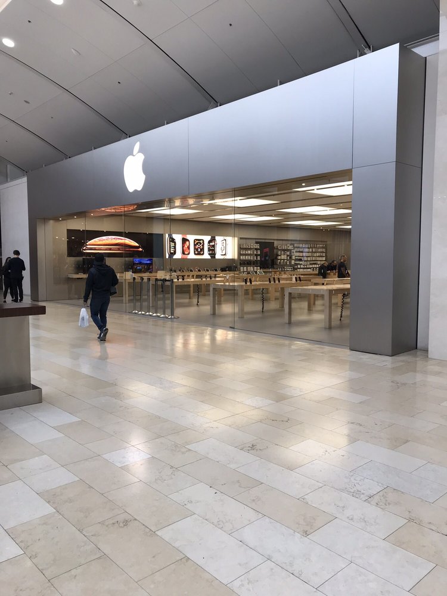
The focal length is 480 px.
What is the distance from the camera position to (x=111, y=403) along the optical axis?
513cm

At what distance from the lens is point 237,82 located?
1141 centimetres

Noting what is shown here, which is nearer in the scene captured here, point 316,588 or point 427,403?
point 316,588

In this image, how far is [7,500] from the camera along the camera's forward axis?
10.0ft

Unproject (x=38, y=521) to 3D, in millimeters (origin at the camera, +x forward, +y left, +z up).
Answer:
(2826, 1097, -1324)

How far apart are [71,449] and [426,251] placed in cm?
634

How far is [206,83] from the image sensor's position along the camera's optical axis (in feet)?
38.8

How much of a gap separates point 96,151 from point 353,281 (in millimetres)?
9188

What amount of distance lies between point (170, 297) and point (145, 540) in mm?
9867

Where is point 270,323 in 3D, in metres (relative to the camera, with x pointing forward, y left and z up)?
(9.85, -0.98, -0.52)

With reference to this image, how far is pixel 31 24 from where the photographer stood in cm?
1143

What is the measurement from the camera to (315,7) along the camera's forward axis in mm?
8734

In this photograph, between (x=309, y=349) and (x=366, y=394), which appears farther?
(x=309, y=349)

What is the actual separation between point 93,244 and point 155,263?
12.6 ft

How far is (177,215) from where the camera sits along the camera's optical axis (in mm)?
11953

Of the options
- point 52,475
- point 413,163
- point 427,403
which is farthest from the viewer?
point 413,163

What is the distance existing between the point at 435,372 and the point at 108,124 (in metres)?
12.7

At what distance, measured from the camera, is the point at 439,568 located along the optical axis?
2387 mm

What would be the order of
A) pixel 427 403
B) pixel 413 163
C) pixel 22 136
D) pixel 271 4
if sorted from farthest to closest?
1. pixel 22 136
2. pixel 271 4
3. pixel 413 163
4. pixel 427 403

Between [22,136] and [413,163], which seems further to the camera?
[22,136]

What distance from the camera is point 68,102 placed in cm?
1466

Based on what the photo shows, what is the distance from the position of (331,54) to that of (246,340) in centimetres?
604

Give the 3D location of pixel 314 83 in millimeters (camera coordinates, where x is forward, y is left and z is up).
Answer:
(8156, -1566, 3677)
